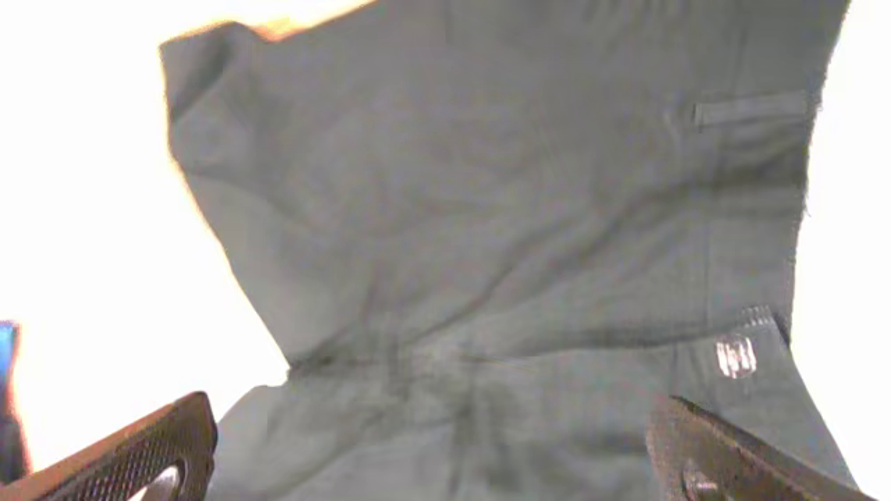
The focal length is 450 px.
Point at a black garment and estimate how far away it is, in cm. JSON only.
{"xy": [496, 176], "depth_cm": 27.5}
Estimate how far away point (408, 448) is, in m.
0.298
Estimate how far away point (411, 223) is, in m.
0.299
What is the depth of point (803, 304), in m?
0.212
